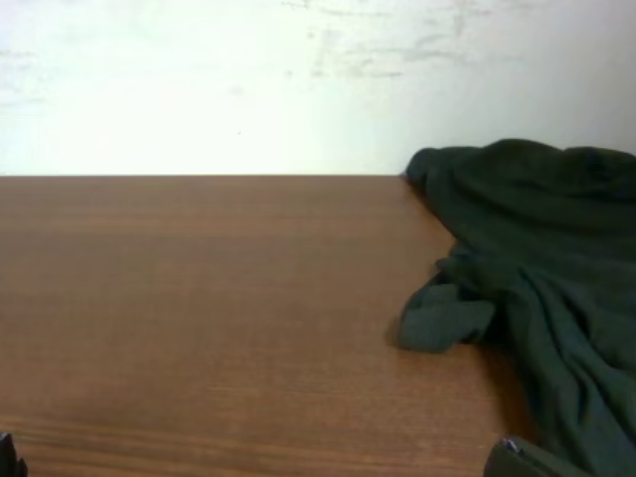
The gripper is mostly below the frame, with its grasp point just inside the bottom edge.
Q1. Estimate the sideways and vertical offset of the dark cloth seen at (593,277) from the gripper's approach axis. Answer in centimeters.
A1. right: 26.1; down: 8.8

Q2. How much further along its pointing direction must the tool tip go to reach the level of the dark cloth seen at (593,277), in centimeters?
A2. 27.8

